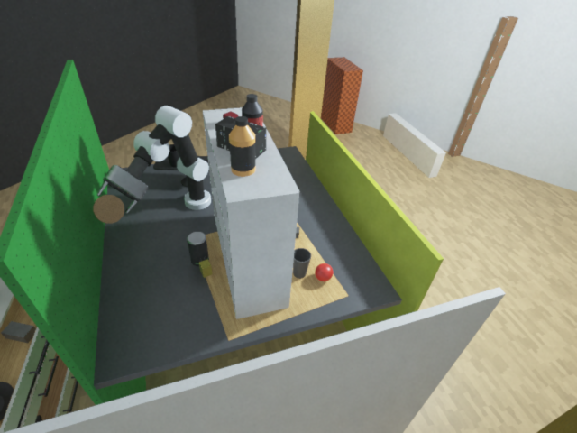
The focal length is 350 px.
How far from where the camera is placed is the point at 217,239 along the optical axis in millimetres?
1415

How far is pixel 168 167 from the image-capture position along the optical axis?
1.588 meters

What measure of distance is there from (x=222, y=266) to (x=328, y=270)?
39.3 centimetres

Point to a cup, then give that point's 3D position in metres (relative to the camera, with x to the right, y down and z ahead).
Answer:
(301, 266), at (0.046, 0.175, 1.231)

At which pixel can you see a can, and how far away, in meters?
(197, 247), 1.235 meters

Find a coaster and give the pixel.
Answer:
[108, 208]

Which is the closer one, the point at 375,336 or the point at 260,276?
the point at 375,336

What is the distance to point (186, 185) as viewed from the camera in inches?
65.60

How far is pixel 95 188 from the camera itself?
1.395 meters

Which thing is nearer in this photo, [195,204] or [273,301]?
[273,301]

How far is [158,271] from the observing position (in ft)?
4.186

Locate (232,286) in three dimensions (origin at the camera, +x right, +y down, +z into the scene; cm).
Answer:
(-19.7, 24.4, 123.0)

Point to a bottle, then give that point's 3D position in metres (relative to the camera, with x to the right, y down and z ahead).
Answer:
(242, 148), at (-0.113, -0.166, 0.861)

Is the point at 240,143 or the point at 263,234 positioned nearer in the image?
the point at 240,143

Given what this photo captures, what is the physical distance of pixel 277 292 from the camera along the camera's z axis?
1.115 m

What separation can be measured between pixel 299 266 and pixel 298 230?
23.0cm

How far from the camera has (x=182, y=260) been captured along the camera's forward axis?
4.344 feet

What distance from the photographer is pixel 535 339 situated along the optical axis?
1.987 m

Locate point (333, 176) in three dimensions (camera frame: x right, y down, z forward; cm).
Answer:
(22.6, -20.3, 178.2)

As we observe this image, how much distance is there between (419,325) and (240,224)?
47.9cm

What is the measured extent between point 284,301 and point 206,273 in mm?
305
